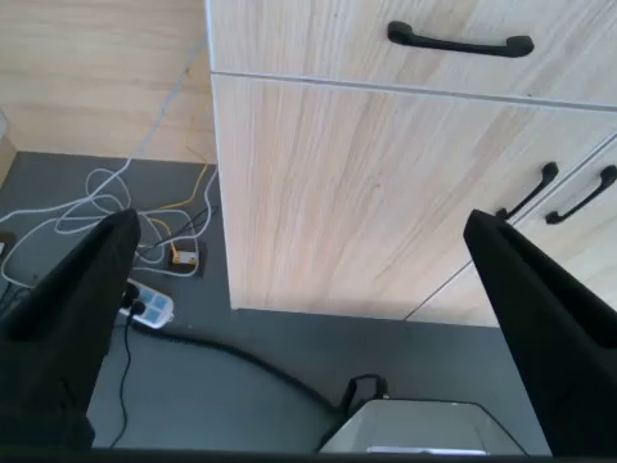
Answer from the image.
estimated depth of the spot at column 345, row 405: 0.896 meters
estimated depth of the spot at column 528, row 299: 0.102 meters
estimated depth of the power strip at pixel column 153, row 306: 0.924 meters
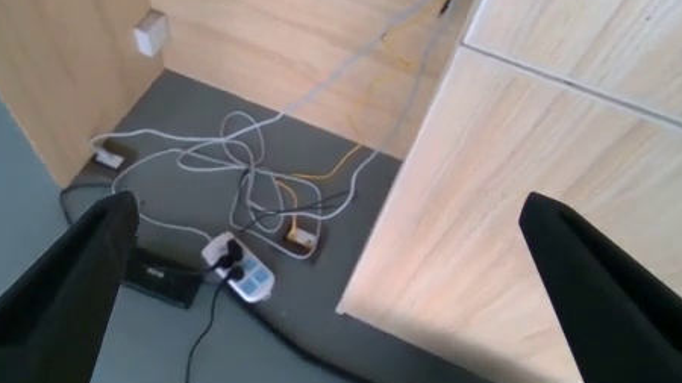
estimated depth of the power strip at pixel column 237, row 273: 0.959 meters
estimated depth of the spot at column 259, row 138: 1.131 meters
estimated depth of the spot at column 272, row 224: 1.035 meters
